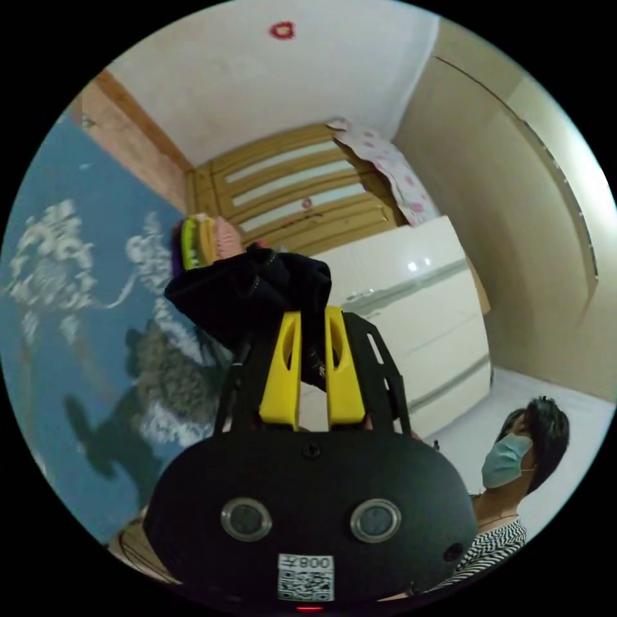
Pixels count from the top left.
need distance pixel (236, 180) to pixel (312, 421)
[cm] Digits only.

226.6

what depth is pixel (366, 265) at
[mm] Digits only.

1253

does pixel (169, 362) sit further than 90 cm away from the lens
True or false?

False.

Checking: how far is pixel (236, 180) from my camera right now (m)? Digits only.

1.328

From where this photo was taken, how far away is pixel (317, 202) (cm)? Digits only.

128.3

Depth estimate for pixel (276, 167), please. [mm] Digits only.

1290

